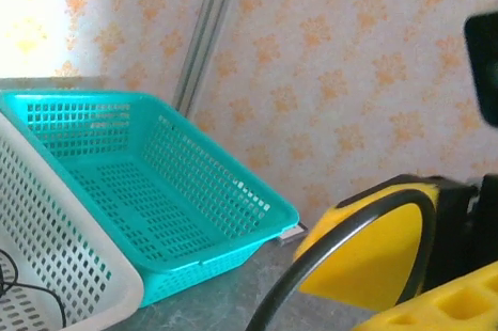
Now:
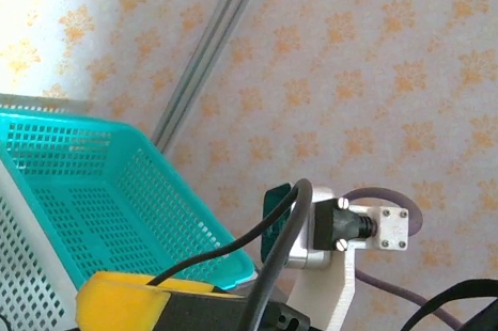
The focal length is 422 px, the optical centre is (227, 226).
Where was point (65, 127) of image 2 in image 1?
[83, 103]
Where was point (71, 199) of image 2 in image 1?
[100, 176]
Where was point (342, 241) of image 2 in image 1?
moved
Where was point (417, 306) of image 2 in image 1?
hidden
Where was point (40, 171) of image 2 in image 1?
[65, 152]
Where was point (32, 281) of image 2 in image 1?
[74, 250]
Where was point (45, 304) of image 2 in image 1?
[91, 271]
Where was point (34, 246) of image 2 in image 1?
[71, 214]
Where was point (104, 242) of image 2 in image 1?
[140, 214]
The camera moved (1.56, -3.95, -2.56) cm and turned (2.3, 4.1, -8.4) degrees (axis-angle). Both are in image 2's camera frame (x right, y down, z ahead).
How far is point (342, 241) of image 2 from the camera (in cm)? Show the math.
Match in image 1: it moved, so can't triangulate
Depth by eye ≈ 19.0 cm
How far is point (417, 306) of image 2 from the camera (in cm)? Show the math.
Match in image 1: hidden, so can't triangulate
Depth by eye ≈ 70.0 cm
